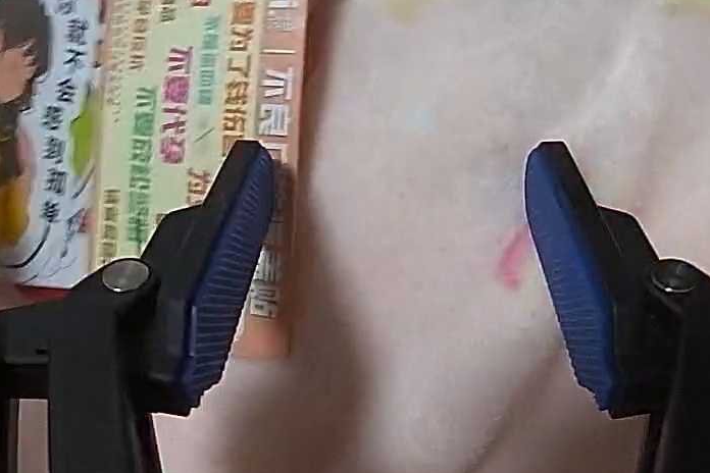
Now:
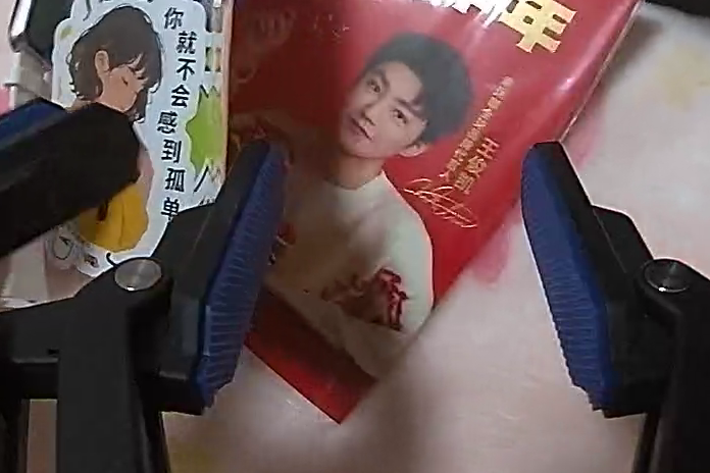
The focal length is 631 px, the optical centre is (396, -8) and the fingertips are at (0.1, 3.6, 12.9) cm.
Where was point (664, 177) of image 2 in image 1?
[391, 100]
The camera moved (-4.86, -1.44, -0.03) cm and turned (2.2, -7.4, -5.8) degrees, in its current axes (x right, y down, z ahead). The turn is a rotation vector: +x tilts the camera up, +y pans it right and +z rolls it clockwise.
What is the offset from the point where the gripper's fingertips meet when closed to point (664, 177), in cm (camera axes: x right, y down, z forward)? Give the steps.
In image 1: (391, 100)
Lens distortion: too large to triangulate
Depth by eye: about 13.3 cm
Right of the camera: about 6.2 cm
Down from the camera: about 4.3 cm
Offset = (right, down, depth) - fingertips = (6.2, 4.3, 13.3) - (0.1, 3.6, 12.9) = (6.1, 0.7, 0.4) cm
Is that point where the fingertips would close? no
